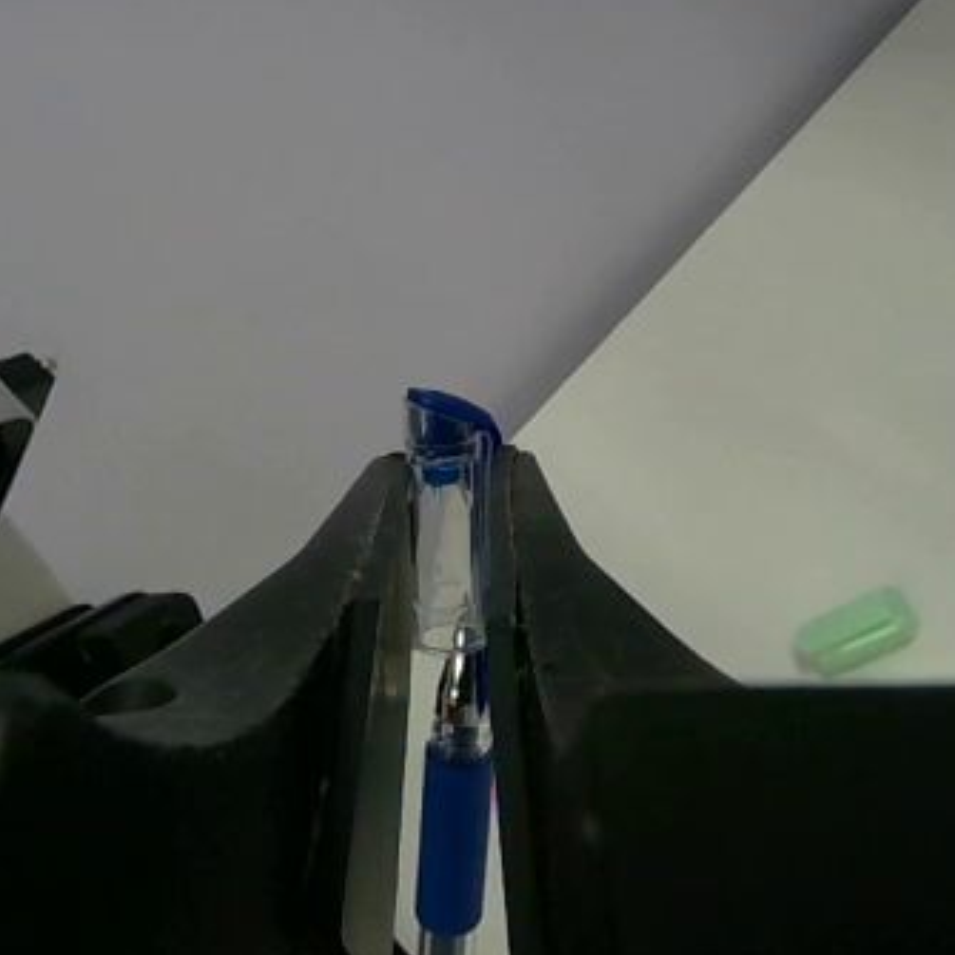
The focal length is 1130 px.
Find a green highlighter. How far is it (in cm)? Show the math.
Position in the image: (873, 622)
Opposite edges: (796, 660), (911, 608)
Size in pixels = sqrt((911 - 796)^2 + (660 - 608)^2) = 126 px
Real size ≈ 5.0 cm
Depth = focal length * real size / size in pixels = 1130 * 5.0 / 126 = 44.8 cm
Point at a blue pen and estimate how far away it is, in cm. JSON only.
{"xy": [454, 437], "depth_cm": 14.4}
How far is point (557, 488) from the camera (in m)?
0.627
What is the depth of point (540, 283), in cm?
68.7
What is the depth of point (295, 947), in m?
0.066
